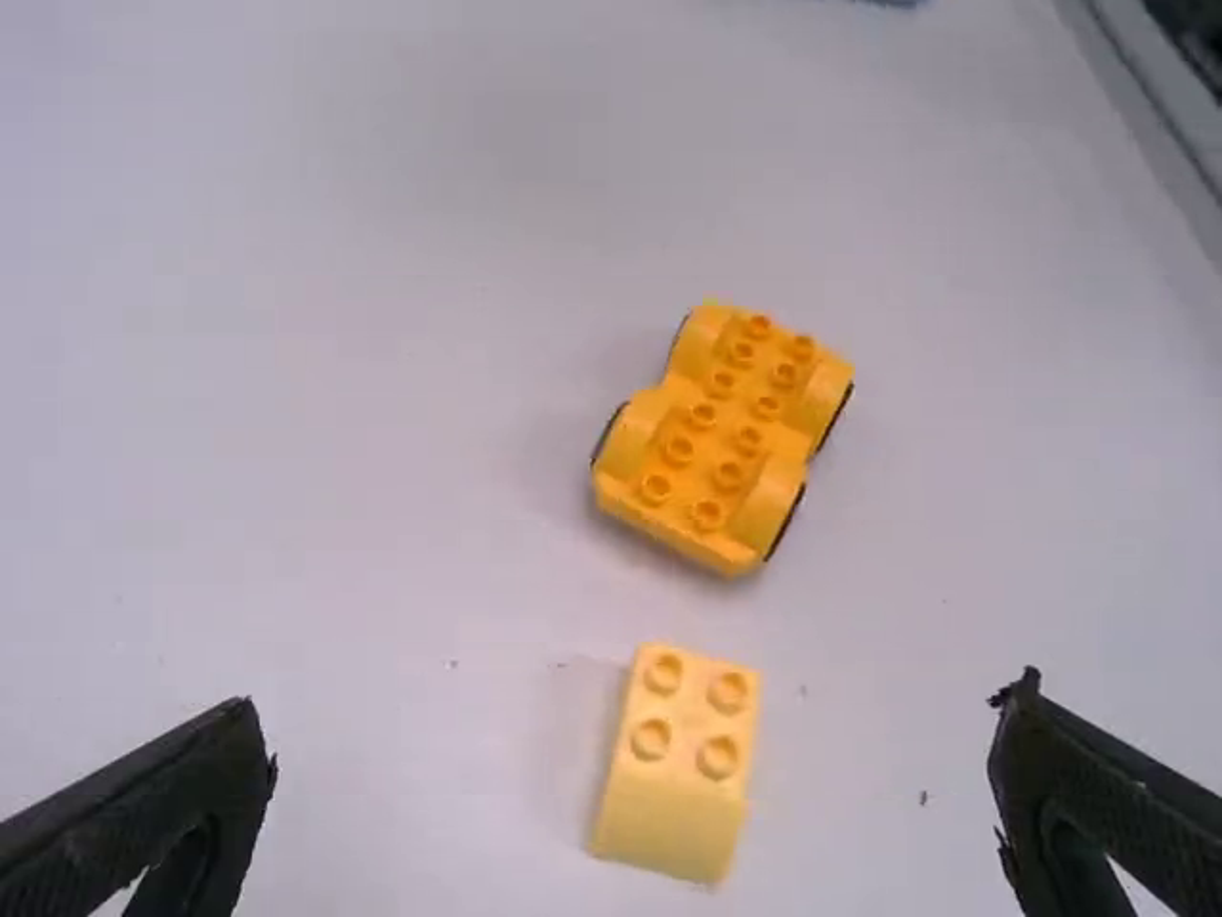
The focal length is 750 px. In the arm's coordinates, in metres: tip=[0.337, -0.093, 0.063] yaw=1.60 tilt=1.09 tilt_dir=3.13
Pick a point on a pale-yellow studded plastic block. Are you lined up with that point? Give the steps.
Pale-yellow studded plastic block: pixel (673, 810)
Where the gripper would land if it went straight down: (600, 859)
Gap right in the picture ≈ 0.016 m
Gap up in the picture ≈ 0.009 m
Picture right, in the arm's axes = (cos(yaw), sin(yaw)) = (cos(1.60), sin(1.60)) = (-0.029, 1.000)
Picture up, in the arm's axes = (-sin(yaw), cos(yaw)) = (-1.000, -0.029)
Move = gap right * picture right + gap up * picture up = 0.016 * (-0.029, 1.000) + 0.009 * (-1.000, -0.029) = (-0.009, 0.016) m
Goal = tip + move = (0.337, -0.093) + (-0.009, 0.016) = (0.328, -0.077) m
Length of the move = sqrt((-0.009)^2 + 0.016^2) = 0.018 m
Lined up (within 0.02 m)? 0.018 < 0.02, so yes
